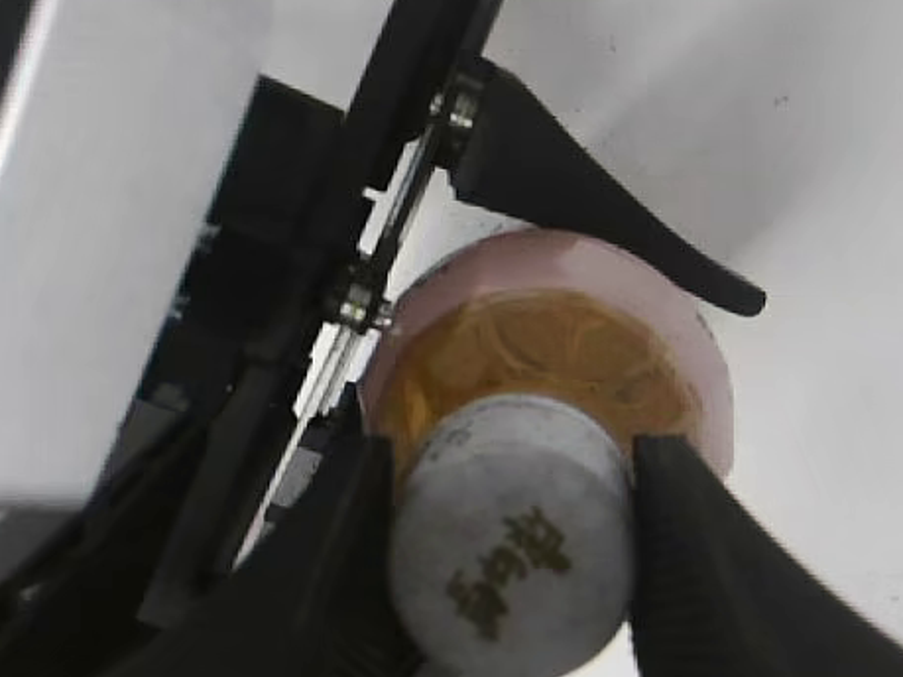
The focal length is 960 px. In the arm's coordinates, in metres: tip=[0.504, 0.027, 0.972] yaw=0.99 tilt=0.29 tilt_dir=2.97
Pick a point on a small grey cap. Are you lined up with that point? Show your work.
Small grey cap: pixel (510, 536)
Where the gripper would land: (516, 513)
Error right in the picture ~ 0.001 m
Error up in the picture ~ 0.003 m
Picture right, in the arm's axes = (cos(yaw), sin(yaw)) = (cos(0.99), sin(0.99)) = (0.549, 0.836)
Picture up, in the arm's axes = (-sin(yaw), cos(yaw)) = (-0.836, 0.549)
Move = error right * picture right + error up * picture up = 0.001 * (0.549, 0.836) + 0.003 * (-0.836, 0.549) = (-0.002, 0.002) m
Target = tip + move = (0.504, 0.027) + (-0.002, 0.002) = (0.502, 0.029) m
Distance to move = sqrt((-0.002)**2 + 0.002**2) = 0.003 m
Lined up (within 0.02 m)? 0.003 < 0.02, so yes
